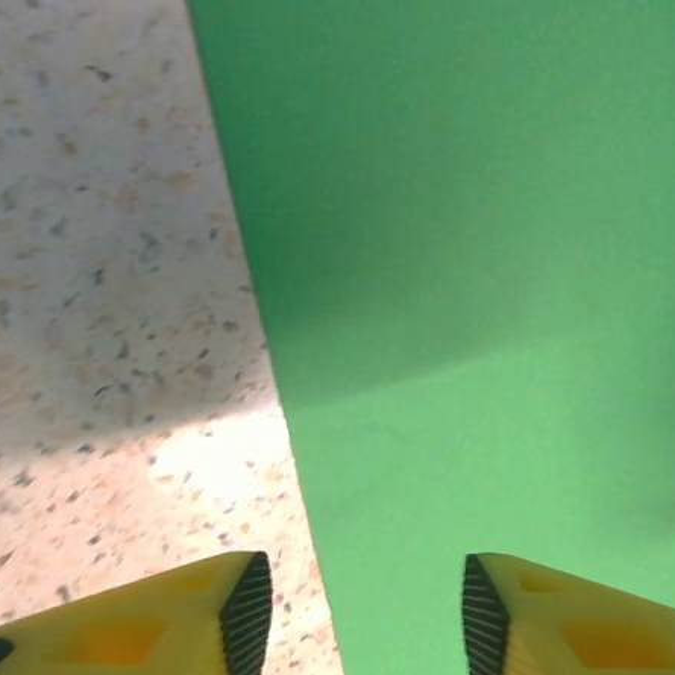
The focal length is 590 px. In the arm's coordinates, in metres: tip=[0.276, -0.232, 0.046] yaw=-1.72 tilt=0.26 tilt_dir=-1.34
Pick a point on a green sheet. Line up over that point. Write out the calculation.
Green sheet: at (483, 188)
Where the gripper would land: (324, 463)
Error right in the picture ≈ 0.031 m
Error up in the picture ≈ 0.056 m
Picture right, in the arm's axes = (cos(yaw), sin(yaw)) = (cos(-1.72), sin(-1.72)) = (-0.149, -0.989)
Picture up, in the arm's axes = (-sin(yaw), cos(yaw)) = (0.989, -0.149)
Move = error right · picture right + error up · picture up = 0.031 · (-0.149, -0.989) + 0.056 · (0.989, -0.149) = (0.051, -0.039) m
Goal = tip + move = (0.276, -0.232) + (0.051, -0.039) = (0.327, -0.271) m
Length of the move = √(0.051² + (-0.039)²) = 0.064 m
Lined up already (within 0.02 m)? 0.064 ≥ 0.02, so no
